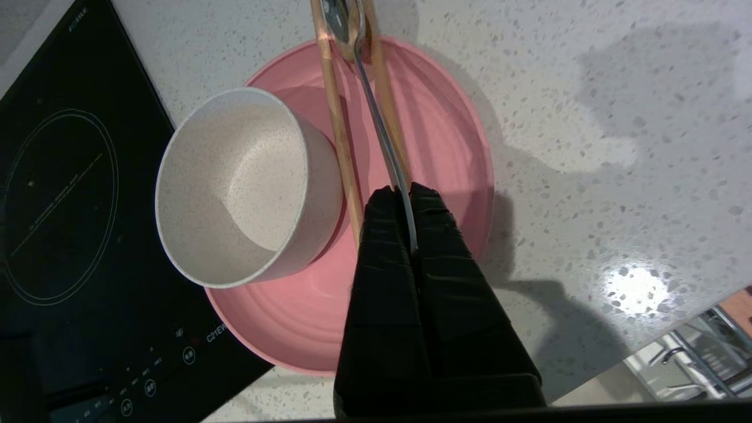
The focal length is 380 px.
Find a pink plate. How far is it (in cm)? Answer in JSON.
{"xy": [435, 147], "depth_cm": 22.0}
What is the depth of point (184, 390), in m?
0.275
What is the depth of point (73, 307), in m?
0.337
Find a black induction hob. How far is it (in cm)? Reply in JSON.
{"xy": [65, 235], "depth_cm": 35.5}
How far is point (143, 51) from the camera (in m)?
0.348
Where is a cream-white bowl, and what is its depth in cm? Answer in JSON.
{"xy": [235, 188], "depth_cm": 27.3}
